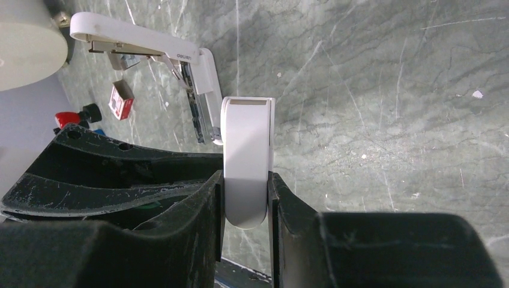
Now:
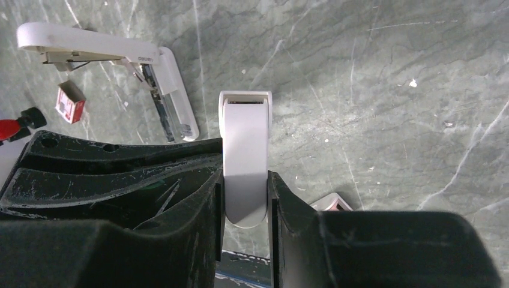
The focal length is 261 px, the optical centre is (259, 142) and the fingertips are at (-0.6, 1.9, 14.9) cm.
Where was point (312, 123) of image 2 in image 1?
[349, 135]
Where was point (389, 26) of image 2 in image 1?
[449, 23]
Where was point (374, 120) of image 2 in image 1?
[423, 137]
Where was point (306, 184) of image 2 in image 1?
[336, 205]
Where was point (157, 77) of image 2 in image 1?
[194, 76]
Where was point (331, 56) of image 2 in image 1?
[375, 59]
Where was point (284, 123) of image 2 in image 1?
[317, 133]
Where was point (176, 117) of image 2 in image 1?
[208, 119]
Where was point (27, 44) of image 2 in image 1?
[75, 31]
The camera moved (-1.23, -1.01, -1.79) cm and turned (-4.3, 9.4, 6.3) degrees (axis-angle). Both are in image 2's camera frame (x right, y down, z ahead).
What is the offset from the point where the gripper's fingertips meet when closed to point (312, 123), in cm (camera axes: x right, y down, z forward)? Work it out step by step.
In image 1: (349, 135)
Lens distortion: small
With the camera's turn undone = (349, 135) rotated by (4.3, -9.4, -6.3) degrees = (301, 109)
Parallax in y = 109 - 123 = -14 px
Pixels from centre = 109 - 142 = -33 px
Depth = (focal length · move down - pixels from centre · move ahead) / parallax = (261 · (-1.01) - (-33) · (-1.79)) / (-14) = (-263.61 - 59.07) / (-14) = -322.68 / (-14) = 23.0 cm
Right of the camera = (x - centre x) · depth / focal length = (312 - 259) · 23.0 / 261 = 4.7 cm
Down from the camera = (y - centre y) · depth / focal length = (123 - 142) · 23.0 / 261 = -1.7 cm
Offset = (right, down, depth) - fingertips = (4.7, -1.7, 23.0) - (-0.6, 1.9, 14.9) = (5.3, -3.6, 8.1) cm
Between the fingers? no
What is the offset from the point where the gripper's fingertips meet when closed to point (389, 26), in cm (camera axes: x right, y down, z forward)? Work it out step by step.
In image 1: (449, 23)
Lens distortion: small
With the camera's turn undone = (449, 23) rotated by (4.3, -9.4, -6.3) degrees = (382, -6)
Parallax in y = -6 - 26 = -32 px
Pixels from centre = -6 - 142 = -148 px
Depth = (focal length · move down - pixels from centre · move ahead) / parallax = (261 · (-1.01) - (-148) · (-1.79)) / (-32) = (-263.61 - 264.92) / (-32) = -528.53 / (-32) = 16.5 cm
Right of the camera ≈ 8.3 cm
Down from the camera ≈ -7.5 cm
Offset = (right, down, depth) - fingertips = (8.3, -7.5, 16.5) - (-0.6, 1.9, 14.9) = (8.9, -9.4, 1.6) cm
Between the fingers? no
